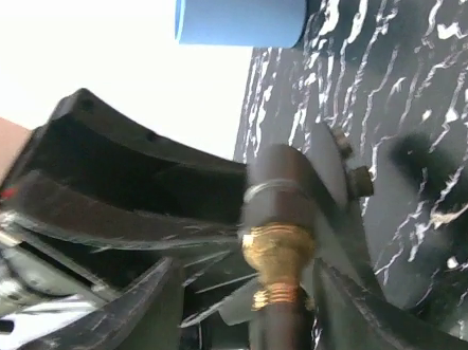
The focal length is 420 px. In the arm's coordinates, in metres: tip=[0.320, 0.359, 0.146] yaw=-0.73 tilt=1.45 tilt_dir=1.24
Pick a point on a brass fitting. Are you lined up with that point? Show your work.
Brass fitting: pixel (279, 251)
Where the gripper would land, going straight down: (252, 259)
Error right in the picture ≈ 0.009 m
Error up in the picture ≈ 0.002 m
Picture right, in the arm's axes = (cos(yaw), sin(yaw)) = (cos(-0.73), sin(-0.73)) = (0.745, -0.667)
Picture up, in the arm's axes = (-sin(yaw), cos(yaw)) = (0.667, 0.745)
Move = error right * picture right + error up * picture up = 0.009 * (0.745, -0.667) + 0.002 * (0.667, 0.745) = (0.008, -0.005) m
New position = tip + move = (0.320, 0.359) + (0.008, -0.005) = (0.328, 0.354) m
Length of the move = sqrt(0.008^2 + (-0.005)^2) = 0.009 m
Lined up (within 0.02 m)? 0.009 < 0.02, so yes
